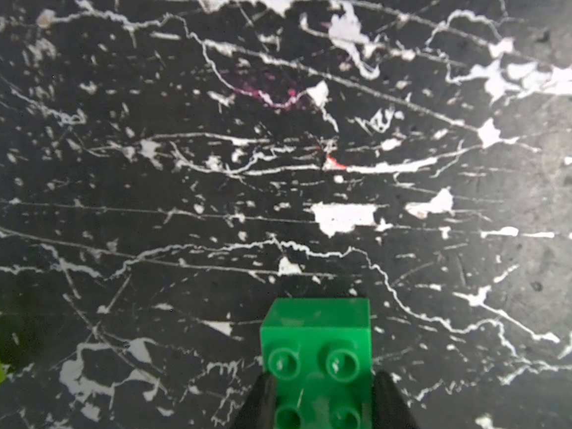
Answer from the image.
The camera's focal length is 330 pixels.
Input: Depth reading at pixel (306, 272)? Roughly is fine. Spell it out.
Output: Eleven centimetres
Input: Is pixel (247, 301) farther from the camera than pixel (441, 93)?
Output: Yes
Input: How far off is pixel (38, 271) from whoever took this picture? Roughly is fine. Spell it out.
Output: Thirteen centimetres
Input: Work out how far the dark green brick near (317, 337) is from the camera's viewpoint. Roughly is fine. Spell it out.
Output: Nine centimetres
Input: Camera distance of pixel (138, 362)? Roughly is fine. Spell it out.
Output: Thirteen centimetres
